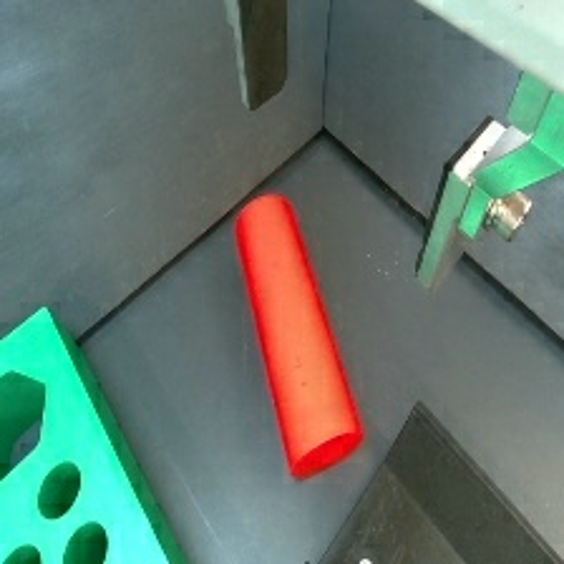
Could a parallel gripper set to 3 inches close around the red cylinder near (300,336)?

Yes

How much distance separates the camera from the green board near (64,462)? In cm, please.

22.0

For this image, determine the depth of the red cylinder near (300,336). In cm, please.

25.9

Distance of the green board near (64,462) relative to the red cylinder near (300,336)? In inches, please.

5.7

